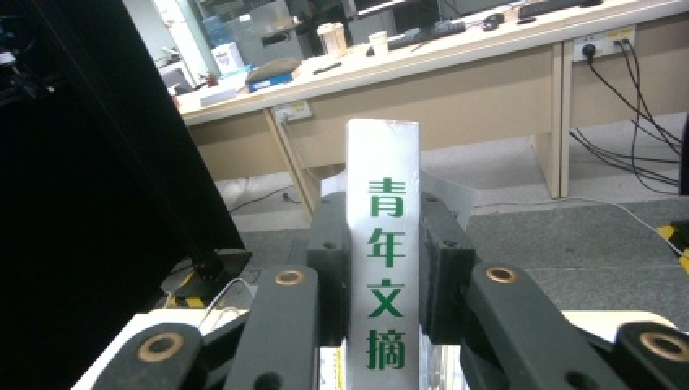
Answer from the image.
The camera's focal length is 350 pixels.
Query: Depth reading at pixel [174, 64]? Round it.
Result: 17 feet.
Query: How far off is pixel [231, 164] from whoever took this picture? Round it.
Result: 6 feet.
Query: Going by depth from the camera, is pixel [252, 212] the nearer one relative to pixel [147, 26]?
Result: Yes.
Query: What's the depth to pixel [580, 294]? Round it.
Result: 4 feet.
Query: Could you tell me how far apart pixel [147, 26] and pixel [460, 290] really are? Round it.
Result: 20 feet.
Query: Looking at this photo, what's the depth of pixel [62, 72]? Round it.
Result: 4 feet.
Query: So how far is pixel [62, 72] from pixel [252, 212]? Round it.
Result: 4 feet.
